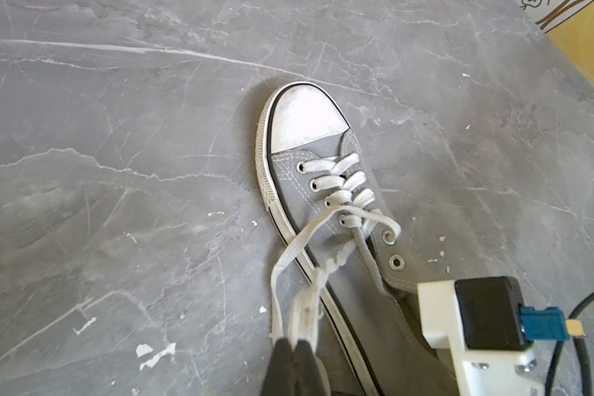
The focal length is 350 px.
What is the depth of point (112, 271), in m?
0.24
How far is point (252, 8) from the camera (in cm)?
35.4
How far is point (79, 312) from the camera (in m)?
0.22
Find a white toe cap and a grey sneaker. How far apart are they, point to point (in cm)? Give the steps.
White toe cap: pixel (309, 119), depth ≈ 27.3 cm
Grey sneaker: pixel (323, 201), depth ≈ 25.6 cm
Difference in the image plane ≈ 6.0 cm
Depth difference = 27.3 - 25.6 = 1.7 cm
Total distance = √(difference in the image plane² + depth difference²) = √(6.0² + 1.7²) = 6.2 cm
